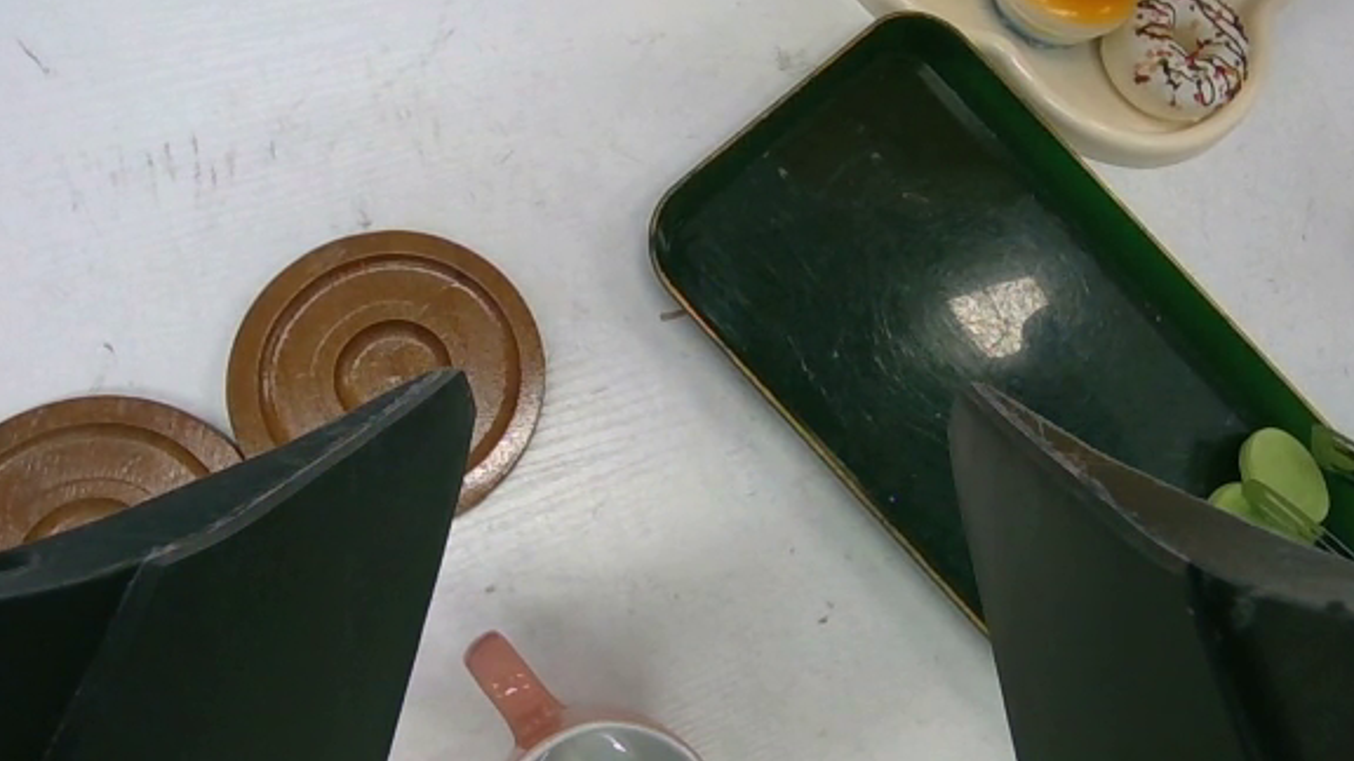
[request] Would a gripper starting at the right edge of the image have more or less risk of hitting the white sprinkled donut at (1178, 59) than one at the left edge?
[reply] more
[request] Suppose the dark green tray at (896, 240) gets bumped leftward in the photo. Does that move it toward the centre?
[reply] yes
